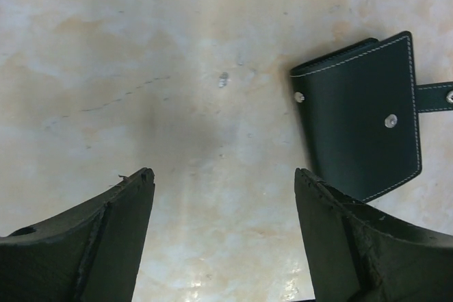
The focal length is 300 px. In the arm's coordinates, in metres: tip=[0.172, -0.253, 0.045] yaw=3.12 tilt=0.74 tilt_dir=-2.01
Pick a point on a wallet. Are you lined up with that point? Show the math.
Wallet: pixel (362, 100)
Going straight down, the gripper lands at: (203, 158)
Error right in the image ≈ 0.094 m
Error up in the image ≈ 0.035 m
Image right, in the arm's axes = (cos(yaw), sin(yaw)) = (cos(3.12), sin(3.12)) = (-1.000, 0.022)
Image up, in the arm's axes = (-sin(yaw), cos(yaw)) = (-0.022, -1.000)
Move = error right * image right + error up * image up = 0.094 * (-1.000, 0.022) + 0.035 * (-0.022, -1.000) = (-0.095, -0.033) m
Target = tip + move = (0.172, -0.253) + (-0.095, -0.033) = (0.077, -0.286) m
Distance to move = sqrt((-0.095)^2 + (-0.033)^2) = 0.101 m
Lined up (within 0.02 m)? 0.101 >= 0.02, so no
